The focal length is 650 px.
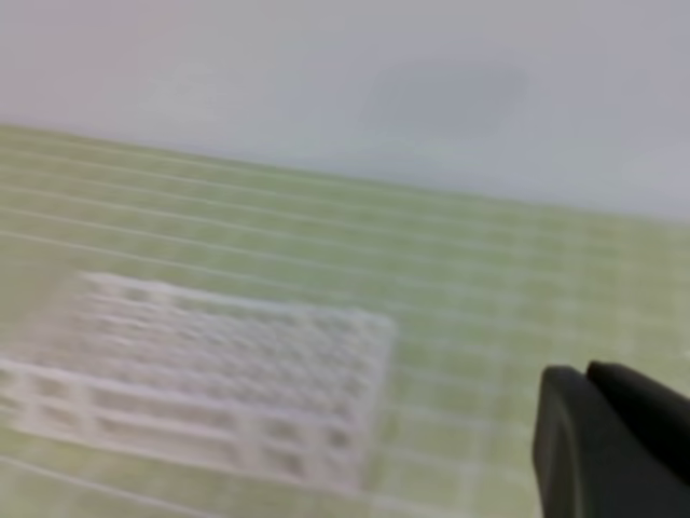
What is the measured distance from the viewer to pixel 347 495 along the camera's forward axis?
0.411 meters

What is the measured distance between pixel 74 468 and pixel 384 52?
486 mm

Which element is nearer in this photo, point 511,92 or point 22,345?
point 22,345

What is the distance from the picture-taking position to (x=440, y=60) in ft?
2.178

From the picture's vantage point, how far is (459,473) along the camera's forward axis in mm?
427

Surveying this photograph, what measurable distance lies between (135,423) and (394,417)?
0.576ft

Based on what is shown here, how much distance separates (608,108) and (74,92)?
0.627m

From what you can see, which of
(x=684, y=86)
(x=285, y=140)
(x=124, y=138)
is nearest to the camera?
(x=684, y=86)

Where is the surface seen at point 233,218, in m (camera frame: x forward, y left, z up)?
(0.689, 0.105, 0.062)

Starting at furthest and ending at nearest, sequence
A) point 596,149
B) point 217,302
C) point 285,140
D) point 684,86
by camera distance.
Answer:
point 285,140, point 596,149, point 684,86, point 217,302

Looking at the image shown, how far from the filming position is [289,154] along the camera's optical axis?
0.784m

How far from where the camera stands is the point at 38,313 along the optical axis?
568 millimetres

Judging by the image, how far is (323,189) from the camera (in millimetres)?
737

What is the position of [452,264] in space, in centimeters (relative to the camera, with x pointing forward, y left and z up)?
(61.6, -11.2, 1.1)

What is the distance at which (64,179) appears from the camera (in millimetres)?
763

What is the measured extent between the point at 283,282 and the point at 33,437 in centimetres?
23.9

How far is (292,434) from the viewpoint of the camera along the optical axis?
388 mm

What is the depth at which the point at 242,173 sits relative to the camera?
772 millimetres

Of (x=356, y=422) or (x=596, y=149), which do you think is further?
(x=596, y=149)

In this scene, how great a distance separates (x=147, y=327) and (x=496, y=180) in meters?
0.428

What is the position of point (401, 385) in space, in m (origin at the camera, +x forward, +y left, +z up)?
(0.490, -0.051, -0.081)

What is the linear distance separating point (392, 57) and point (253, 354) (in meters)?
0.389

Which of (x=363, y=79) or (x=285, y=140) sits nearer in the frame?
(x=363, y=79)
